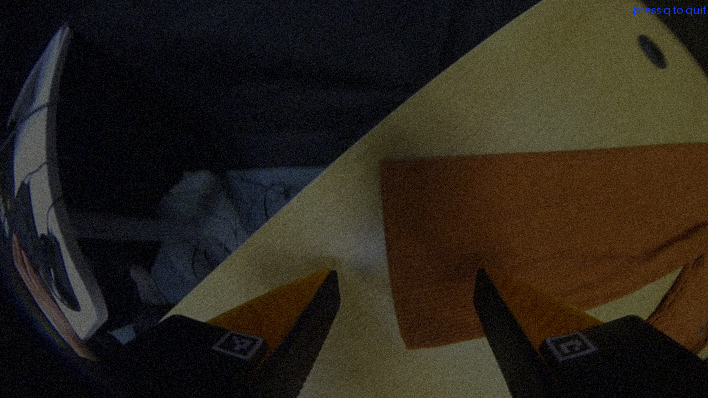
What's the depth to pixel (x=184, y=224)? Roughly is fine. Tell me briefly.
0.94 meters or so.
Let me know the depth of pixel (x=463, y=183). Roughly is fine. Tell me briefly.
Its depth is about 0.17 meters.
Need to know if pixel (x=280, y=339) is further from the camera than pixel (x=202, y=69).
No.
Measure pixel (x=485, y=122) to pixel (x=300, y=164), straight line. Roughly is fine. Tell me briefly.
About 0.94 meters apart.
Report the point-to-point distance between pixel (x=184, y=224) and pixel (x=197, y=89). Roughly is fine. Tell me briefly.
Close to 0.55 meters.
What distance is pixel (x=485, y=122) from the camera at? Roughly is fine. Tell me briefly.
Around 0.18 meters.
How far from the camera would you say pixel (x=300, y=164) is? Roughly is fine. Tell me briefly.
1.06 meters from the camera.
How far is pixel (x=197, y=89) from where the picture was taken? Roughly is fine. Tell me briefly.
Approximately 0.67 meters.
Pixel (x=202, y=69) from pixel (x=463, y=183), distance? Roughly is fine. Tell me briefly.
roughly 0.70 meters
